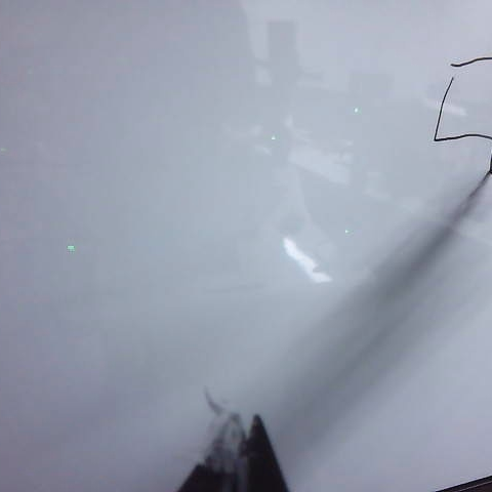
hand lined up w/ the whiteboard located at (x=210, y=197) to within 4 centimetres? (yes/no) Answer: no
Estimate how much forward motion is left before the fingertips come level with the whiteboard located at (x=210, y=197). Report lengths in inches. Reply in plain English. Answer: To be level with the whiteboard located at (x=210, y=197), the gripper must still advance 10.5 inches.
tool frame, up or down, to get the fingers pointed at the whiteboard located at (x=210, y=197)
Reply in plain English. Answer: For pointing at the whiteboard located at (x=210, y=197), the required vertical shift in the gripper frame is down.
